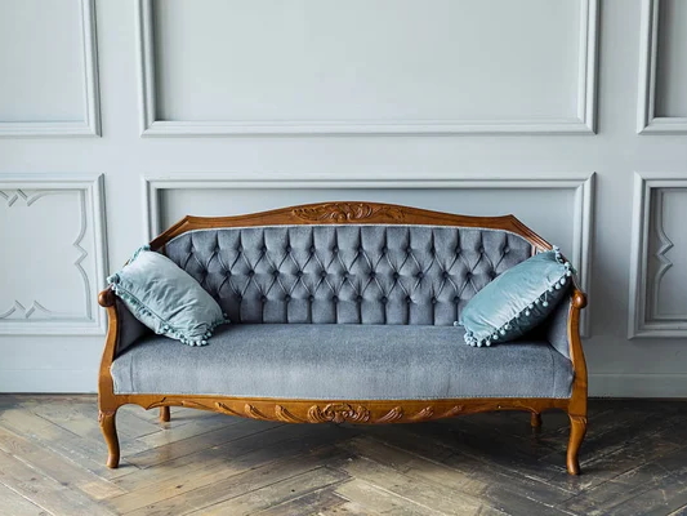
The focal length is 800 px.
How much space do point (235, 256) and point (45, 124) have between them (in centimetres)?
90

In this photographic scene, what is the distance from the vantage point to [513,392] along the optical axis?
233 cm

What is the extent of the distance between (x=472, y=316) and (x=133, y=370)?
1.05m

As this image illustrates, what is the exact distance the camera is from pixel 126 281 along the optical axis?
2.47 metres

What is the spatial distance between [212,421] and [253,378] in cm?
57

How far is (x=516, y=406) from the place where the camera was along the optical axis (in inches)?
92.2

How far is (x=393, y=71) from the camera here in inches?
116

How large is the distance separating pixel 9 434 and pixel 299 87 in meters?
1.60

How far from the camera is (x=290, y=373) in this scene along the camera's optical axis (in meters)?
2.34

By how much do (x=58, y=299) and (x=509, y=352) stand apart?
1.78 m

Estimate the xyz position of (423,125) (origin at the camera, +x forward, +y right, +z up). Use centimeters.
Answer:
(292, 29, 48)

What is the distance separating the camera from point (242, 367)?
236 cm

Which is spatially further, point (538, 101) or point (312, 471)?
point (538, 101)

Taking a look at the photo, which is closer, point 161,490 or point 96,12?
point 161,490

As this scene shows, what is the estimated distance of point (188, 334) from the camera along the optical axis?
2459 mm

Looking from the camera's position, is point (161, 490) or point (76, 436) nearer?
point (161, 490)

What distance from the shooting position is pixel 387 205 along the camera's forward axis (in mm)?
2812

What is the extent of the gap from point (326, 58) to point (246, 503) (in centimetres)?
160

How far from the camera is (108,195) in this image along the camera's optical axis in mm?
3044

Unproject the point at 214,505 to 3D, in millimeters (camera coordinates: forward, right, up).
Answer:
(2207, -356, -682)

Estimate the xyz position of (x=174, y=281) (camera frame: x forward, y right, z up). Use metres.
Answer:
(2.57, -0.54, -0.08)
